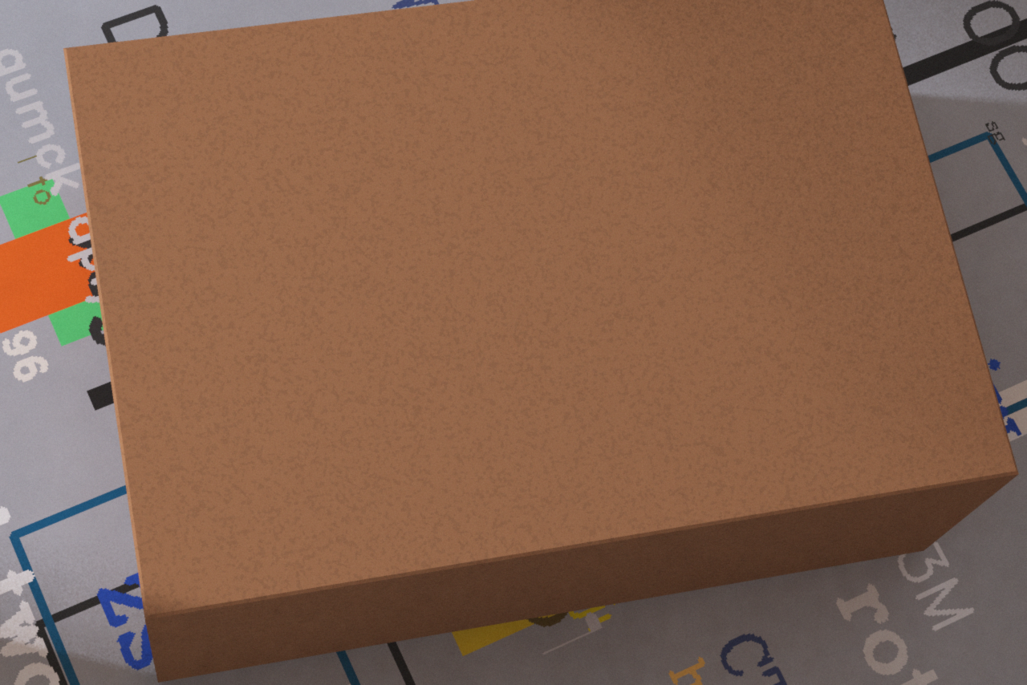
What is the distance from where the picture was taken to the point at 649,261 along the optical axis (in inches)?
22.16

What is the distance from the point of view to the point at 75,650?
593 millimetres

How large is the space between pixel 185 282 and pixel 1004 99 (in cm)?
29.8

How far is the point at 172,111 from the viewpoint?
22.09 inches

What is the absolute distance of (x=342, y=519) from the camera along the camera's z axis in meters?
0.528

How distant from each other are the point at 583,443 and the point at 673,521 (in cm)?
3.1

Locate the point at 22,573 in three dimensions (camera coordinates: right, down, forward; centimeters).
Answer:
(-14.2, 6.7, 59.9)

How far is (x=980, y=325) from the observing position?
0.663m

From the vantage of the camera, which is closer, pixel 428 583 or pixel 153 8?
pixel 428 583

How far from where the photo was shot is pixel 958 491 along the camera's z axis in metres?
0.561

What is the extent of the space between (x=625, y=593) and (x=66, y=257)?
0.198 meters

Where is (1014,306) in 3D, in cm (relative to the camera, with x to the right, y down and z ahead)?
(16.1, -1.1, 66.7)

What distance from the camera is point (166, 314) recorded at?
1.775 ft

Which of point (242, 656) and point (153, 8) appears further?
point (153, 8)

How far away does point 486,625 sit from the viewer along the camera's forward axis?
608 millimetres

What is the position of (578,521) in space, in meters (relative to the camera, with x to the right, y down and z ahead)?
(0.017, 0.046, 0.535)

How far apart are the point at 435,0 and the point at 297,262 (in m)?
0.161

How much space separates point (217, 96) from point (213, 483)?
4.30 inches

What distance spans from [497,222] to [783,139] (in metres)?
0.086

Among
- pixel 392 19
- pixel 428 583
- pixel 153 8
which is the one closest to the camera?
pixel 428 583

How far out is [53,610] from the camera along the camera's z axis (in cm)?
59.6

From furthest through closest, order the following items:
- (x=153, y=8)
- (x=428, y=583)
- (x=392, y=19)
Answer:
(x=153, y=8) → (x=392, y=19) → (x=428, y=583)
